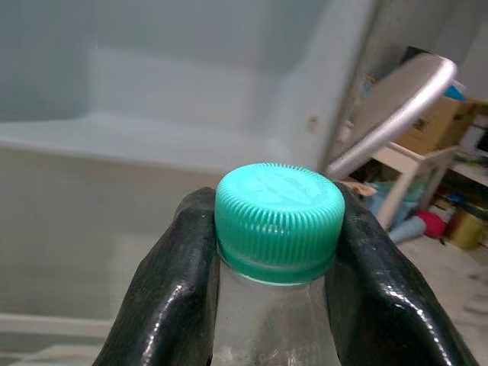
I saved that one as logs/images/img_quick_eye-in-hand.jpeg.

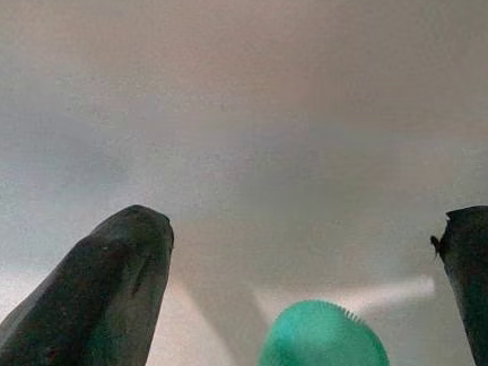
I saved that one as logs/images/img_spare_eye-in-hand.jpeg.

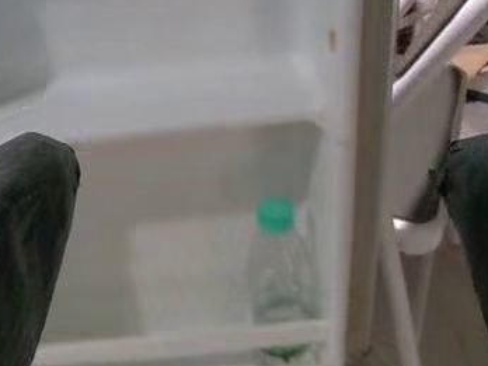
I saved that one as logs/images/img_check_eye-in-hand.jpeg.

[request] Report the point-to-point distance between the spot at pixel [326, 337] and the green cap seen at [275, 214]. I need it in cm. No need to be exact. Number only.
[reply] 13
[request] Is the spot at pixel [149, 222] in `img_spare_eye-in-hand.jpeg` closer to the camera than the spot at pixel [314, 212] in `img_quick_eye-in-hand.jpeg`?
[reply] No.
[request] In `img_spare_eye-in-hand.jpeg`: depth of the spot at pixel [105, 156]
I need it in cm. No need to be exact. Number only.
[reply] 10
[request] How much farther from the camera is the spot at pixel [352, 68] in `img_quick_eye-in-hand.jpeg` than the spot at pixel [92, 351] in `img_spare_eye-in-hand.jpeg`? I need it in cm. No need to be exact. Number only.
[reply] 17
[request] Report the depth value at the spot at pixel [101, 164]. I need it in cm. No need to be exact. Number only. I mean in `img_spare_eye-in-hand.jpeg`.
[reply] 10
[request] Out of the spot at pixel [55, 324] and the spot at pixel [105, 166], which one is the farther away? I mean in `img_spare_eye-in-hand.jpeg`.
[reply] spot at pixel [105, 166]
